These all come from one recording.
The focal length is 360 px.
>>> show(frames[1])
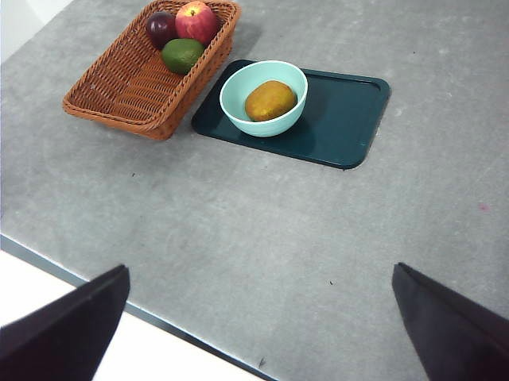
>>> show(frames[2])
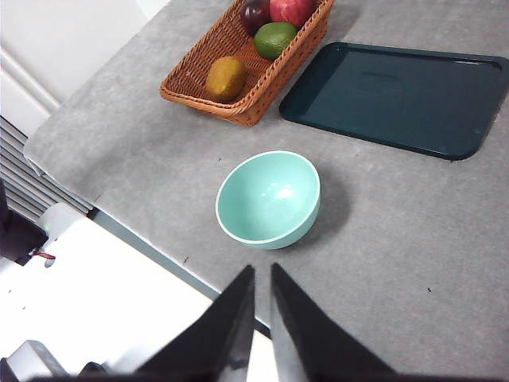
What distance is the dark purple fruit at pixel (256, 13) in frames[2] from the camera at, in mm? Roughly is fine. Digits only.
595
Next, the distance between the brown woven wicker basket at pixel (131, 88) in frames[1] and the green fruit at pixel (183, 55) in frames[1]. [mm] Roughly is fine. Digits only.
122
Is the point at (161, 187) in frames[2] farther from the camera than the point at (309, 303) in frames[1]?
Yes.
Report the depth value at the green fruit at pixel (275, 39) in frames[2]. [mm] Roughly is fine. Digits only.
549
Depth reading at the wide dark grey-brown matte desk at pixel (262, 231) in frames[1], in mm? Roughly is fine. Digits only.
436
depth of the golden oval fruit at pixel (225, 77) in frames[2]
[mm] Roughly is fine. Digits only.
545
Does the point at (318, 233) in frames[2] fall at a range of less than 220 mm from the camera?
No.
